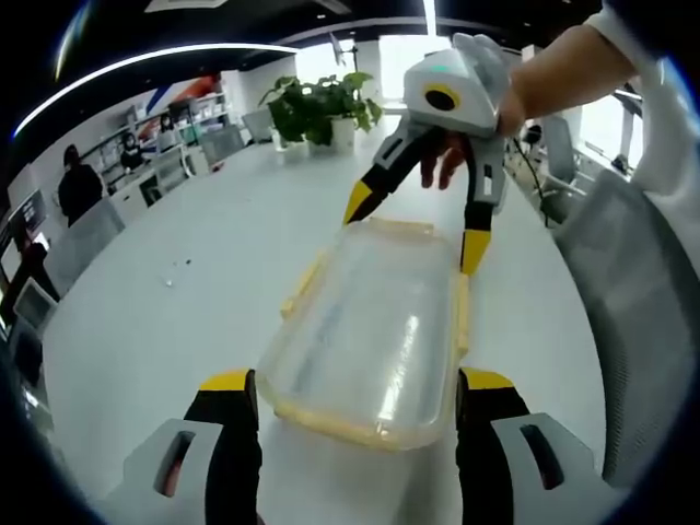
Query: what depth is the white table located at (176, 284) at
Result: Approx. 271 millimetres.
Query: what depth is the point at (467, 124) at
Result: Approx. 137 millimetres.
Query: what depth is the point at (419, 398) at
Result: Approx. 137 millimetres.
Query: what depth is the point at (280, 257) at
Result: Approx. 300 millimetres.
